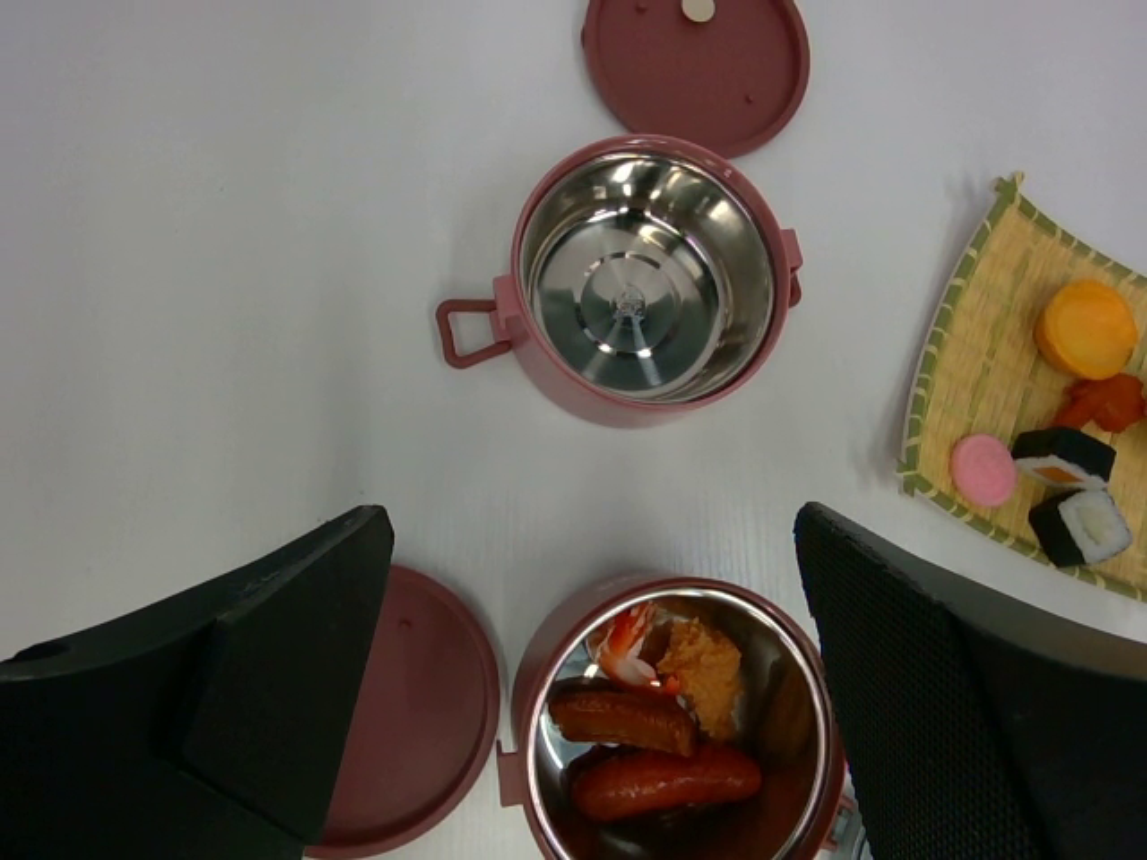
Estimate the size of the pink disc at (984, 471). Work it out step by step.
Real span ≈ 4.4 cm
Edges: (984, 434), (984, 506)
Span in pixels = 506 - 434 = 72 px
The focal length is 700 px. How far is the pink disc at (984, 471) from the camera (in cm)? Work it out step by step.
Distance = focal length * real span / span in pixels = 700 * 4.4 / 72 = 42.8 cm
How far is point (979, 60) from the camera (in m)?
0.476
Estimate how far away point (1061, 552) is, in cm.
41.5
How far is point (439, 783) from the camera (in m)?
0.358
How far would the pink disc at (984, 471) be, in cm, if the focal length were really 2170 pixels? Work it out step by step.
Distance = focal length * real span / span in pixels = 2170 * 4.4 / 72 = 132.6 cm
